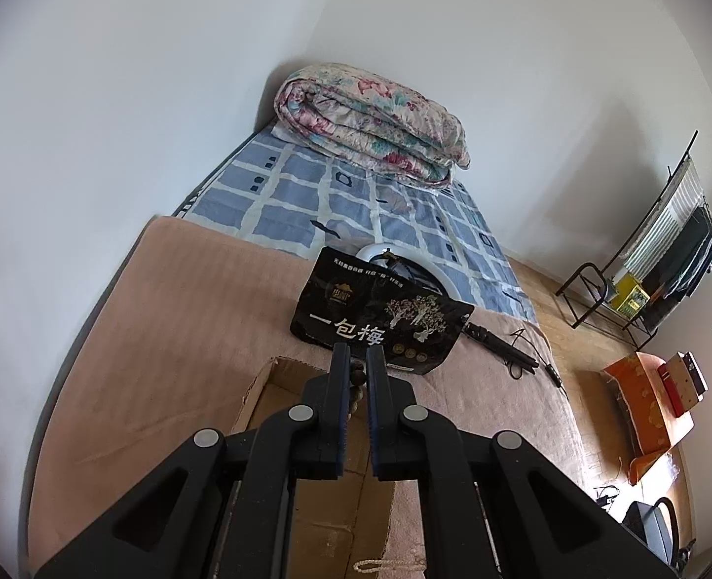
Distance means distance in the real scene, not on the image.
point <460, 39> → point <427, 237> length ... 108.1 centimetres
estimated depth of point <427, 237> ... 87.7 centimetres
lens-to-folded quilt at <370, 123> distance ... 93.5 centimetres
point <339, 147> compared to point <524, 500>, nearer ... point <524, 500>
point <409, 121> distance from lens ... 90.2 centimetres
camera-nearest of point <460, 39> and point <260, 305> ... point <260, 305>
point-to-point distance the folded quilt at <370, 123>–point <260, 305> ... 79.3 centimetres
